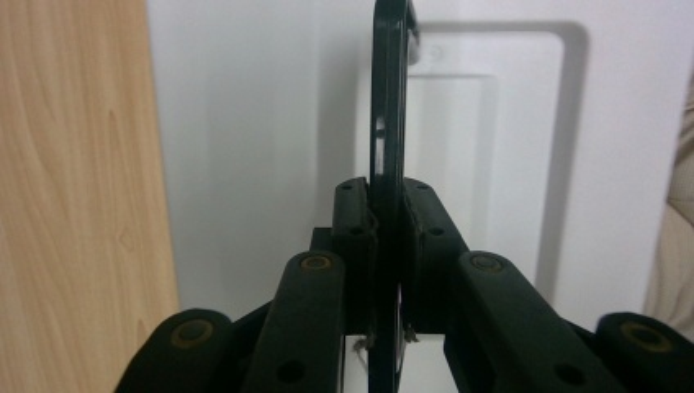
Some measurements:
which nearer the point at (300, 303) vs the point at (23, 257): The point at (300, 303).
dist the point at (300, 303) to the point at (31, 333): 39 cm.
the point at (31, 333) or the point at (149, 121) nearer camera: The point at (149, 121).
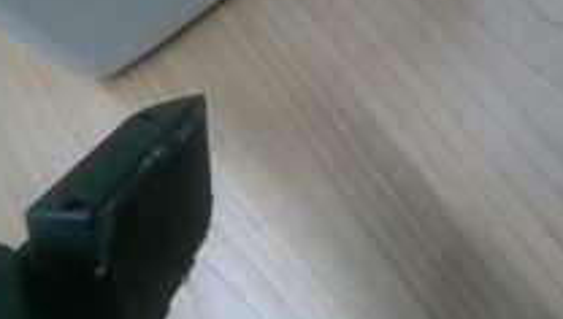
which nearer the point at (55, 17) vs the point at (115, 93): The point at (55, 17).
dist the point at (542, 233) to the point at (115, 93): 14 cm.
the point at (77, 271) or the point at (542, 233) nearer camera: The point at (77, 271).
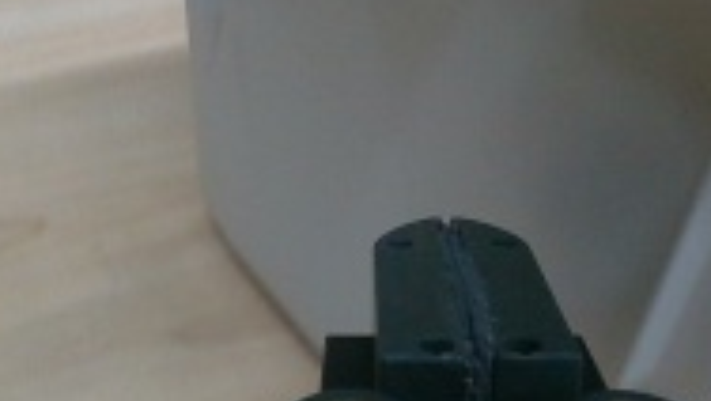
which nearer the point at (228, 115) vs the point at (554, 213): The point at (554, 213).
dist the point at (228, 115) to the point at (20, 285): 7 cm.
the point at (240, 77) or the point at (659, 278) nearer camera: The point at (659, 278).
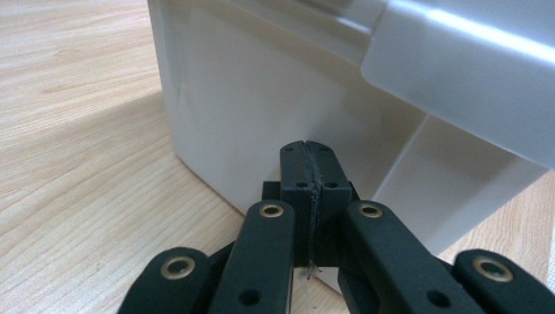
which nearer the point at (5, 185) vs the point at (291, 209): The point at (291, 209).
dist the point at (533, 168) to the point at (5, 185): 24 cm.
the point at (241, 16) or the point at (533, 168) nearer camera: The point at (533, 168).
